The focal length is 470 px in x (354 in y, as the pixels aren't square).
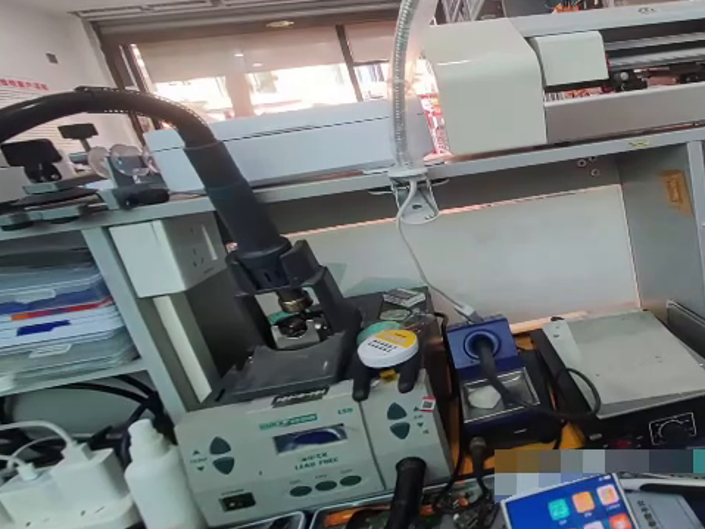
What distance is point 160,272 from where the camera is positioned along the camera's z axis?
1.579 ft

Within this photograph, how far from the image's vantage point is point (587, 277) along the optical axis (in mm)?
611

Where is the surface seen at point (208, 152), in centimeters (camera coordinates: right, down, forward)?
(-10.1, -11.2, 38.2)

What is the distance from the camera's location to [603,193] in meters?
0.549

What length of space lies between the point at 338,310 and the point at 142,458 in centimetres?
19.6

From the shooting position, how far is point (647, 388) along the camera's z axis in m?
0.404

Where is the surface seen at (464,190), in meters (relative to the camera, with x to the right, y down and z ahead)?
(0.141, -0.124, 0.591)

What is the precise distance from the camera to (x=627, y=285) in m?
0.601

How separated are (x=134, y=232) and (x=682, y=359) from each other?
51.8 cm

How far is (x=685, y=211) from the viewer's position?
39.8 cm

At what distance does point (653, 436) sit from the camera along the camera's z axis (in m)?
0.389

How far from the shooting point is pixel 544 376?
19.36 inches

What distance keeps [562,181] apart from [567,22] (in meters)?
0.274

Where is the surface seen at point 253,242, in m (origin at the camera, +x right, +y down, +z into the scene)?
(-0.074, -0.027, 0.429)

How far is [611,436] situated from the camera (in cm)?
39.2
